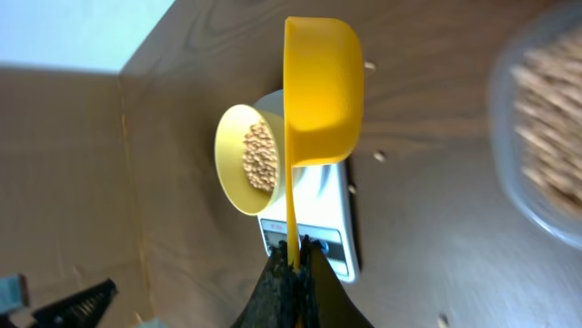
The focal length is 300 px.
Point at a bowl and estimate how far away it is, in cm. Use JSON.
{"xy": [249, 199], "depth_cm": 34.3}
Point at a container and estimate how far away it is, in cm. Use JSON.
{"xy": [558, 222], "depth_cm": 14.4}
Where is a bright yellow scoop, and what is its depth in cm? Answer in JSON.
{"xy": [322, 62], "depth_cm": 10.4}
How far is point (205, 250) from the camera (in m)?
0.608
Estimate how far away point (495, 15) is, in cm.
20.9
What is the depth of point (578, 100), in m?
0.146
